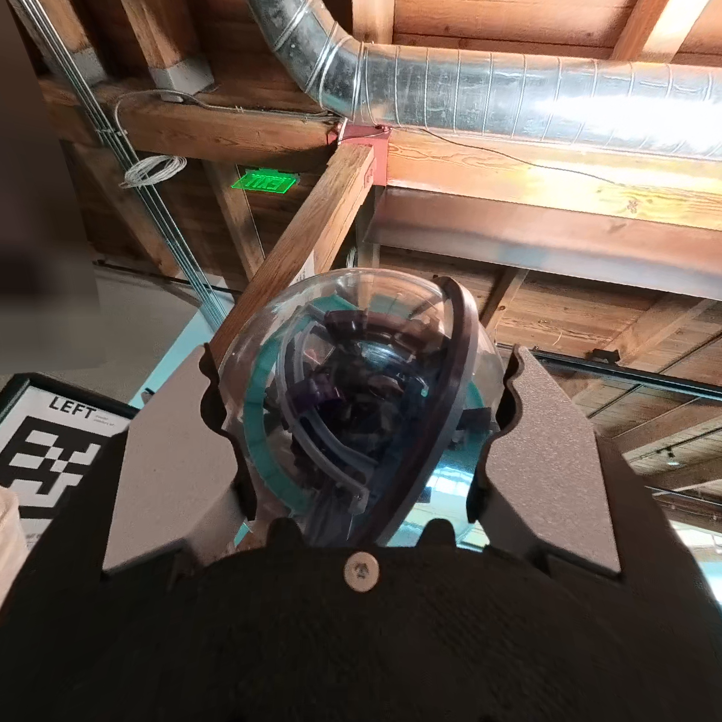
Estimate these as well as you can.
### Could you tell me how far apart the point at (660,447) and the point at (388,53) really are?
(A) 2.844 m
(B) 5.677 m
(B)

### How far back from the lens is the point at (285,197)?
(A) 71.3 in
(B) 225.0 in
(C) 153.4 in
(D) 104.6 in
(D)

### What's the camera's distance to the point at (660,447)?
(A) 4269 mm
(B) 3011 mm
(A)

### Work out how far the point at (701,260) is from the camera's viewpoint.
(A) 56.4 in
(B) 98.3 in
(A)

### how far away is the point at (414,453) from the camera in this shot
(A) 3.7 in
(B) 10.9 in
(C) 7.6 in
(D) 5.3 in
(A)

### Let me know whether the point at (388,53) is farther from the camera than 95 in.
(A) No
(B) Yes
(A)

